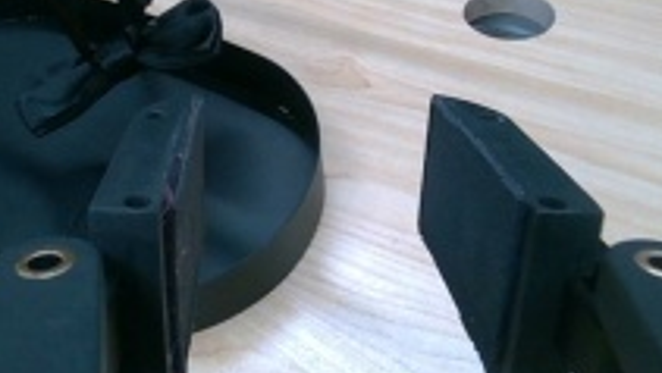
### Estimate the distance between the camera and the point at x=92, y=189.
320 millimeters

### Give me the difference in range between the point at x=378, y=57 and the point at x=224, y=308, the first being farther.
110 millimeters

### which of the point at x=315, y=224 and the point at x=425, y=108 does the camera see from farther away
the point at x=425, y=108

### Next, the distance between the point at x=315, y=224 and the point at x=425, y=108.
94 millimeters

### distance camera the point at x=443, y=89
356 millimeters

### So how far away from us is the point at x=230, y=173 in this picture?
322 millimeters

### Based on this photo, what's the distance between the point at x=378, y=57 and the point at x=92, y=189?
167 millimeters

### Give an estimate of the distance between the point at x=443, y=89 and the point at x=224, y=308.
166 millimeters

